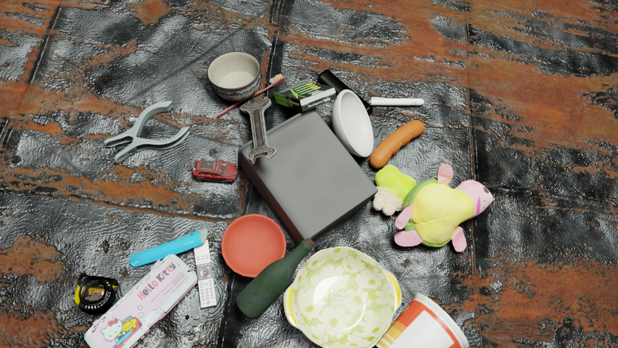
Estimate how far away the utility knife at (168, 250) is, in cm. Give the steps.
Edge pixels: (129, 264), (207, 234)
Physical size across the view ≈ 15.7 cm
Apparent size = √((207 - 129)² + (264 - 234)²) = 84 px
Focal length ≈ 440 px
Depth = focal length × physical size / apparent size = 440 × 15.7 / 84 = 82.2 cm
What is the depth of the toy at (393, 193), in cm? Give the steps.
Edge pixels: (398, 169), (375, 210)
Physical size across the view ≈ 9.8 cm
Apparent size = √((398 - 375)² + (210 - 169)²) = 47 px
Depth = focal length × physical size / apparent size = 440 × 9.8 / 47 = 91.7 cm
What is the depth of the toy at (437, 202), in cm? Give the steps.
Edge pixels: (449, 164), (401, 246)
Physical size across the view ≈ 19.5 cm
Apparent size = √((449 - 401)² + (246 - 164)²) = 95 px
Depth = focal length × physical size / apparent size = 440 × 19.5 / 95 = 90.3 cm
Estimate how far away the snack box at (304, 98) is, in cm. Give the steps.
Edge pixels: (278, 104), (333, 87)
Physical size across the view ≈ 12.4 cm
Apparent size = √((333 - 278)² + (104 - 87)²) = 58 px
Depth = focal length × physical size / apparent size = 440 × 12.4 / 58 = 94.1 cm
